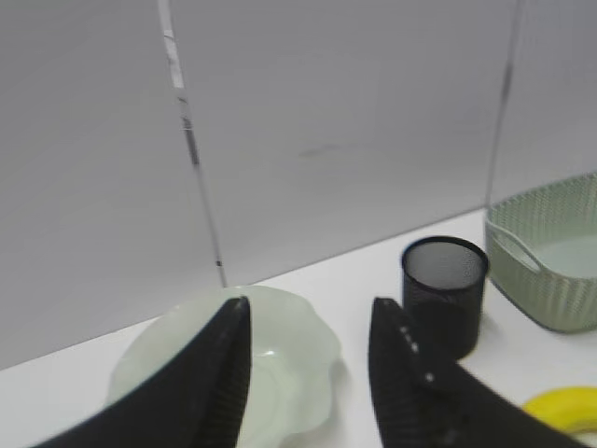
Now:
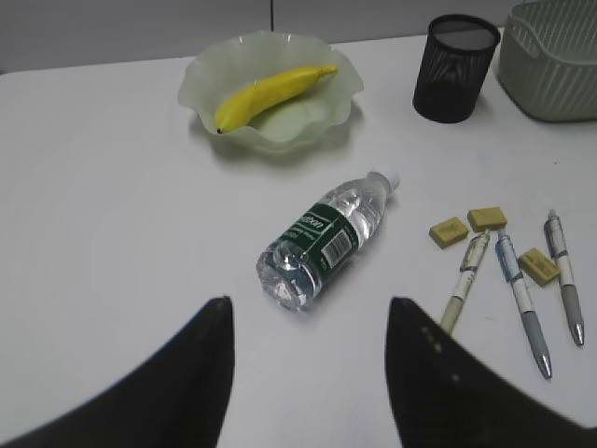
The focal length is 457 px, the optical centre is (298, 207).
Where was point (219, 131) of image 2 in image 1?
out of view
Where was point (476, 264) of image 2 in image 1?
out of view
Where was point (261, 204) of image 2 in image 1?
out of view
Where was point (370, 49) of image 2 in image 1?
[334, 266]
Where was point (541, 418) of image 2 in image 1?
on the gripper
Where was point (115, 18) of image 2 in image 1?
[23, 316]
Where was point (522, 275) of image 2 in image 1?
out of view
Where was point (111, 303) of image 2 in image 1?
out of view
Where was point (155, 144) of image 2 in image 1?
out of view
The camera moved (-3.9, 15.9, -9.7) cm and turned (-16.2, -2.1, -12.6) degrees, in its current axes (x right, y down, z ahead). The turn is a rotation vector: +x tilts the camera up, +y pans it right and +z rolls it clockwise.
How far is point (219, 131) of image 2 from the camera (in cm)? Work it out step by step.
Match in image 1: out of view, so can't triangulate
Depth by eye ≈ 49.0 cm
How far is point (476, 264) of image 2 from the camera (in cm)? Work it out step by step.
Match in image 1: out of view, so can't triangulate
Depth by eye ≈ 43.1 cm
